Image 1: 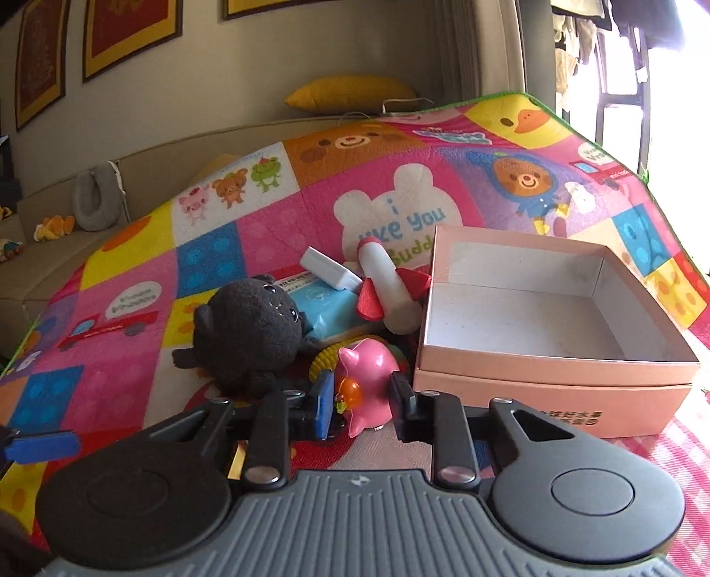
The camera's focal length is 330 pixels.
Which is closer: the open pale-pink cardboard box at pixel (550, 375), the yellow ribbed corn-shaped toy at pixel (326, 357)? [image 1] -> open pale-pink cardboard box
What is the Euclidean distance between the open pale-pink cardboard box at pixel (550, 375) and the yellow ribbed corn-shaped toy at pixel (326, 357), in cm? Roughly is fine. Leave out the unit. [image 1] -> 14
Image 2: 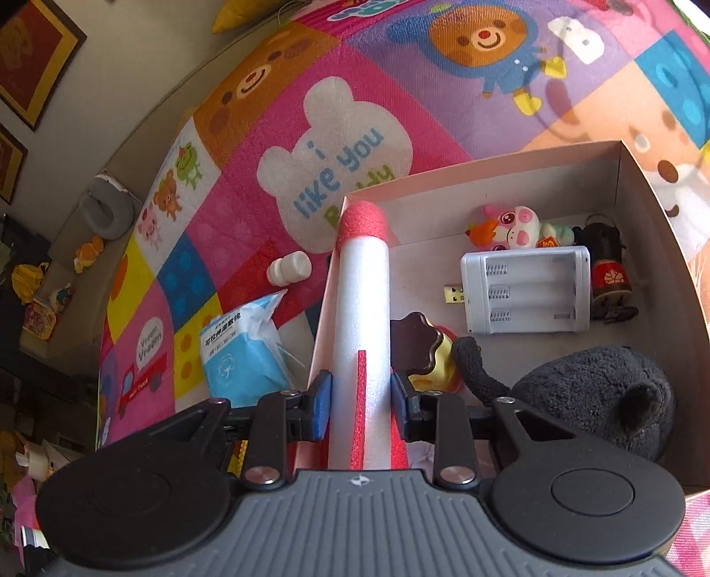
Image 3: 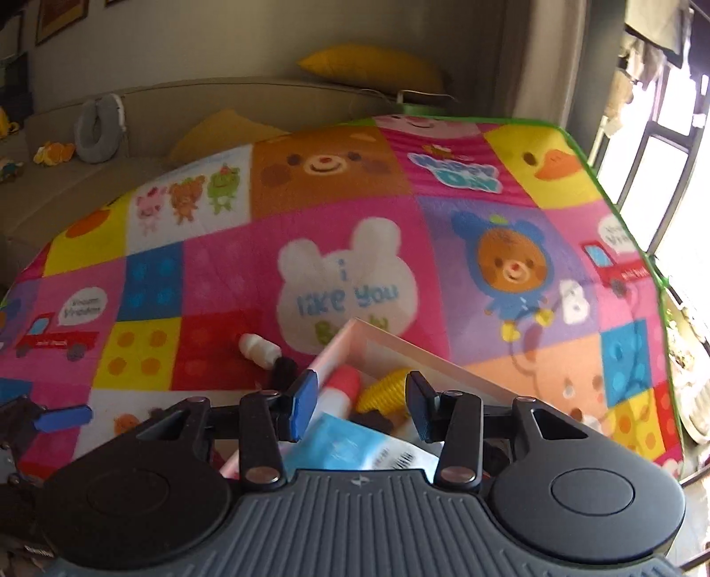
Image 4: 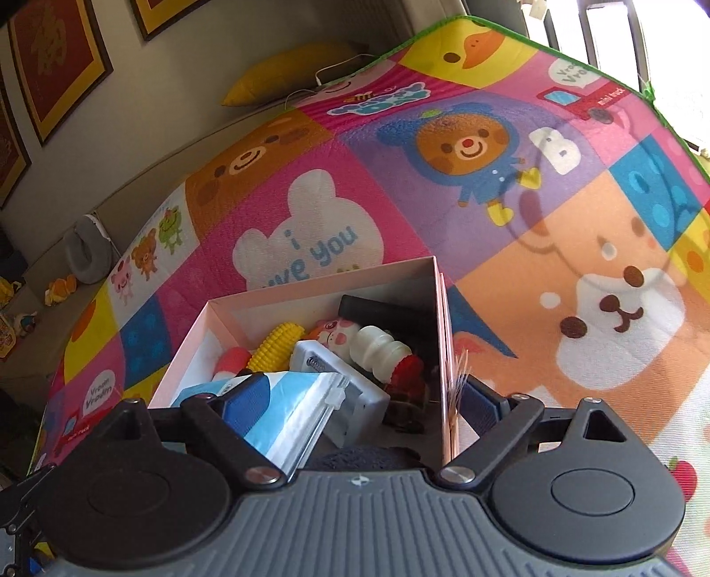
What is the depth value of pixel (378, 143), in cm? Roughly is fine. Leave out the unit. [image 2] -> 26
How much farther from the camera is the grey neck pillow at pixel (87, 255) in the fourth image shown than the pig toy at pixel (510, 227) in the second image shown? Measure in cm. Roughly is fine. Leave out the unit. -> 88
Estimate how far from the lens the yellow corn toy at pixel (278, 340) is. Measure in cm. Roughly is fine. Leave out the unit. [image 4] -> 24
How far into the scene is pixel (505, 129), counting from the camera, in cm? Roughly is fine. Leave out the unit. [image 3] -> 49
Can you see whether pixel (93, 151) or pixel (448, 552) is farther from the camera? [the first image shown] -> pixel (93, 151)
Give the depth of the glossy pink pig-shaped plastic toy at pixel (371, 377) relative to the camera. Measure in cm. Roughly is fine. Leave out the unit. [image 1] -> 15
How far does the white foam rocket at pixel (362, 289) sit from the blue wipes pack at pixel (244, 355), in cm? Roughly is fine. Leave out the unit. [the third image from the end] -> 12
